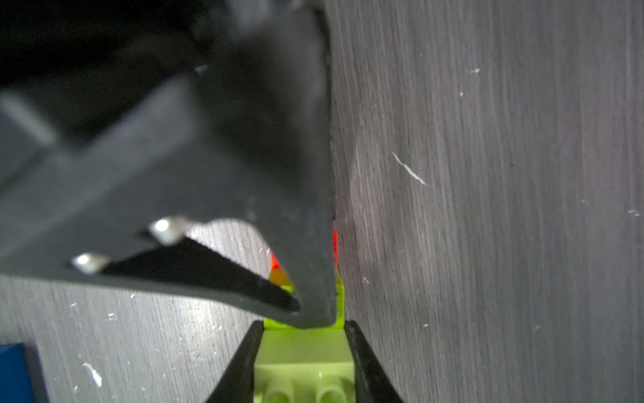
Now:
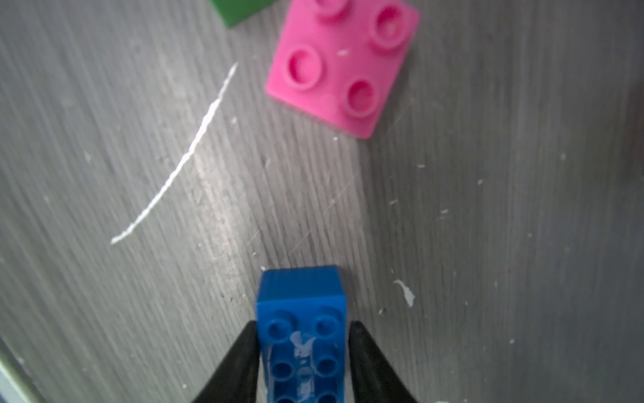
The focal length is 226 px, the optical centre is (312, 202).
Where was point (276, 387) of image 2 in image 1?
moved
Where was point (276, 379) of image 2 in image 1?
moved
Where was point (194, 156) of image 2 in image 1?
out of view
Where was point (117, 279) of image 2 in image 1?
out of view
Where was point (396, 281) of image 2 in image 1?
[84, 367]
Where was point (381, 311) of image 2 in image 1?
[76, 390]
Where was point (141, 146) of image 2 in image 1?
out of view
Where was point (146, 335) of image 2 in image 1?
out of view
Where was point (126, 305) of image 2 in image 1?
out of view
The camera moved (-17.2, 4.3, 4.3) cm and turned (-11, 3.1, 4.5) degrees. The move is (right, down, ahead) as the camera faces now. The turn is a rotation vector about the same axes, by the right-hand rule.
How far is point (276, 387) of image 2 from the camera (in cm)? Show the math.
Match in image 1: it moved, so can't triangulate
Estimated depth ≈ 8.2 cm
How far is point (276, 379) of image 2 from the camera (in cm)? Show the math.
Match in image 1: it moved, so can't triangulate
Estimated depth ≈ 7.8 cm
